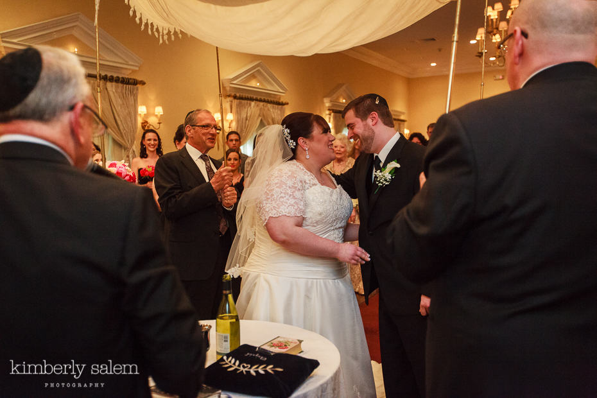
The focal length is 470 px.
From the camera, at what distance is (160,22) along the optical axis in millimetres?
2629

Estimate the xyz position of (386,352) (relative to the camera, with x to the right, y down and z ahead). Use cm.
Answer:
(47, 82, 254)

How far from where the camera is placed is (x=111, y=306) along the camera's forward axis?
0.95 m

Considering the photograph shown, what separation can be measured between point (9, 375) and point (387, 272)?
5.85 feet

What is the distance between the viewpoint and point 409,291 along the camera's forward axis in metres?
2.33

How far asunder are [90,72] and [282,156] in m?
4.53

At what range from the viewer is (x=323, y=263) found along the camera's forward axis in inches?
104

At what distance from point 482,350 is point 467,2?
890cm

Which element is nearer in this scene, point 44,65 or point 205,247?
point 44,65

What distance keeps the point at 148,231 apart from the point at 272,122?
8804 millimetres

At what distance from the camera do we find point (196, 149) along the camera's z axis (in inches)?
139

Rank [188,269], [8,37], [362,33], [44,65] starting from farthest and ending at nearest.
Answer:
[8,37] > [188,269] > [362,33] > [44,65]

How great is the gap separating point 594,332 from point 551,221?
0.30 meters

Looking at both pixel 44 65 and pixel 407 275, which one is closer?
pixel 44 65

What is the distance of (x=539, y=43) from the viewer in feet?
3.94

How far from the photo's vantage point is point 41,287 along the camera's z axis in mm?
906

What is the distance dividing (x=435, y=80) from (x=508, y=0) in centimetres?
618

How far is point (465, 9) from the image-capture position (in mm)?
9039

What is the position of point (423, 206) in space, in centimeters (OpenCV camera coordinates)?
(32, 2, 120)

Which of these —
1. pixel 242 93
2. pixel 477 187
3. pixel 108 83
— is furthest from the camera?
pixel 242 93

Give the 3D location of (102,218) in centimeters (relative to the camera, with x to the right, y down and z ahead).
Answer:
(-38, 4, 92)

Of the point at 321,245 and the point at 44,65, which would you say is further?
the point at 321,245

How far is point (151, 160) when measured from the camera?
587cm
